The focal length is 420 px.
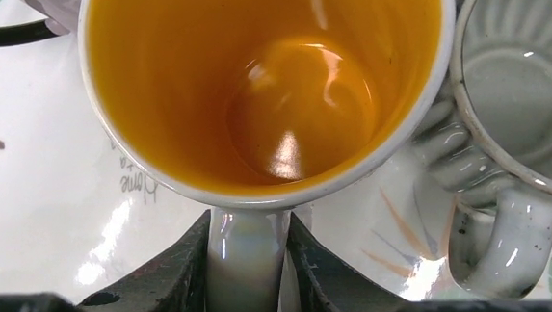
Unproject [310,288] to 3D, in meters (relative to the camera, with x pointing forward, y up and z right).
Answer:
(0.082, -0.026, 0.007)

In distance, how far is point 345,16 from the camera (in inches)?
5.54

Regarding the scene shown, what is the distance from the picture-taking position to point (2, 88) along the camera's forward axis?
24.4 cm

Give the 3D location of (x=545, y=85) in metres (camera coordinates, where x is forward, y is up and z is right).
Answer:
(0.195, 0.033, 0.124)

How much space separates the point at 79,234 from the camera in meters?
0.225

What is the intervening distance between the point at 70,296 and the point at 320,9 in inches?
7.72

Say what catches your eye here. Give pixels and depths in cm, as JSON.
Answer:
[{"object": "grey ribbed mug", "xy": [545, 72], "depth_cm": 19.5}]

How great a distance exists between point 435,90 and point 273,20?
0.083 metres

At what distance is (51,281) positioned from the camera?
0.225 metres

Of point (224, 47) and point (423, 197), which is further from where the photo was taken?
point (423, 197)

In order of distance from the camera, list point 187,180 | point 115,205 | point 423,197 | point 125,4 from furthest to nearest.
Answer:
point 115,205, point 423,197, point 125,4, point 187,180

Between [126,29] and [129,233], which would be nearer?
[126,29]

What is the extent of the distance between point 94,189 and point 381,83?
16.5cm

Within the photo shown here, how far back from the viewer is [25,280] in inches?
8.96

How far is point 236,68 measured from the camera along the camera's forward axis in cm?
16.2

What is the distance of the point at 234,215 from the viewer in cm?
10.7

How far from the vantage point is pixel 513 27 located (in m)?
0.192

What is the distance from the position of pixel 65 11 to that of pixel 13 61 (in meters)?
0.090
